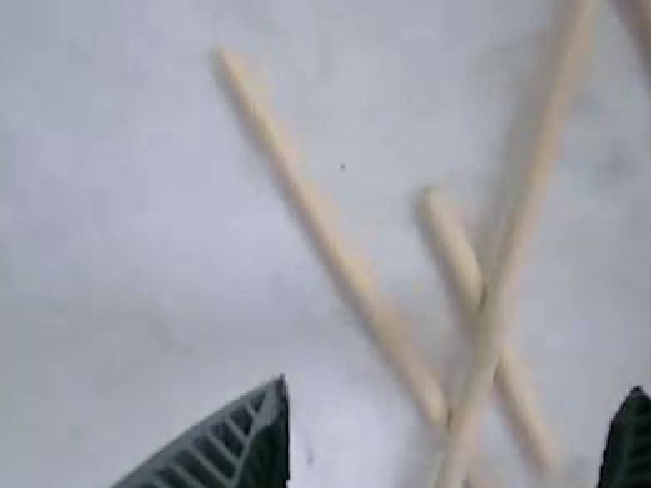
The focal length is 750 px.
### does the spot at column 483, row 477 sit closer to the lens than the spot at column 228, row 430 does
No.

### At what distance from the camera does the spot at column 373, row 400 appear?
16.6 centimeters.

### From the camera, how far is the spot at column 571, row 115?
15.2 centimeters.

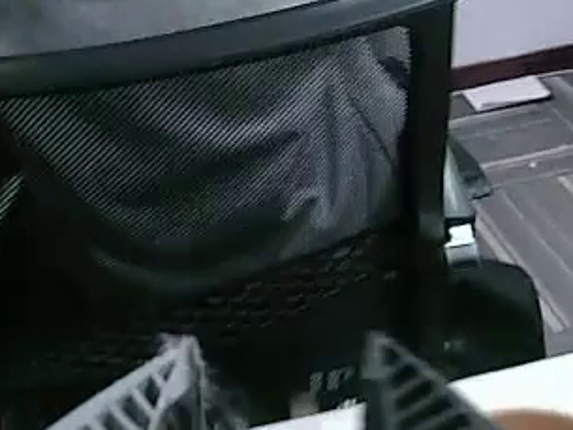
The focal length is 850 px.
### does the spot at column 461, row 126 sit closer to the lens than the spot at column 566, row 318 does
No.

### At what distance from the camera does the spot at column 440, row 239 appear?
73.0 centimeters.

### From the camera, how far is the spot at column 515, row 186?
175.6 centimeters.

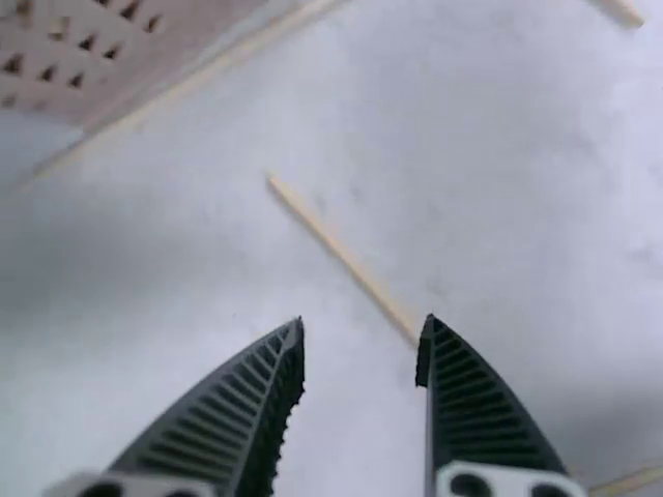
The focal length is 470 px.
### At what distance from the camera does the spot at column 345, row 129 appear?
20.1 centimeters.

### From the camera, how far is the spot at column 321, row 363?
21.8 centimeters.

